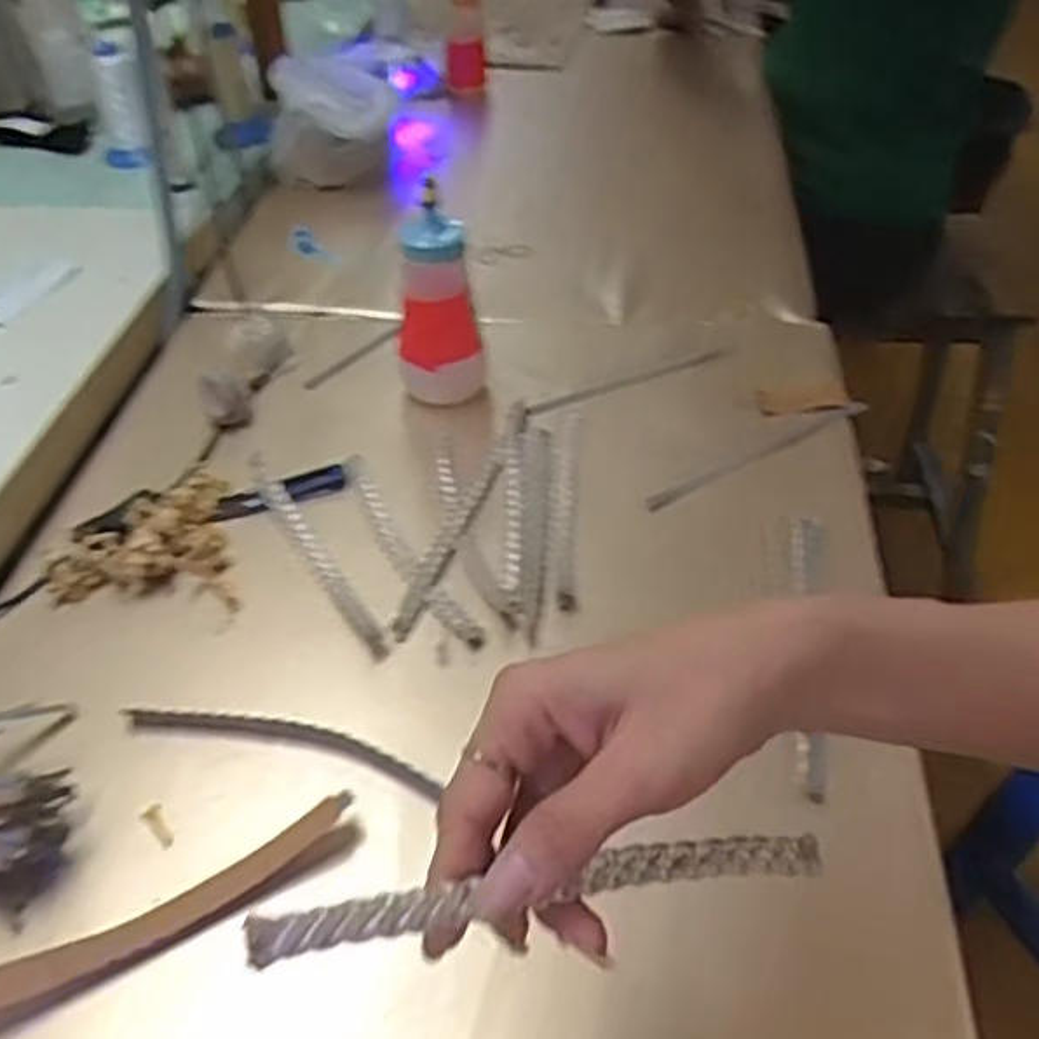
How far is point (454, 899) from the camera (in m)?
0.30
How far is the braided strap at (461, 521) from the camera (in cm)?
64.7
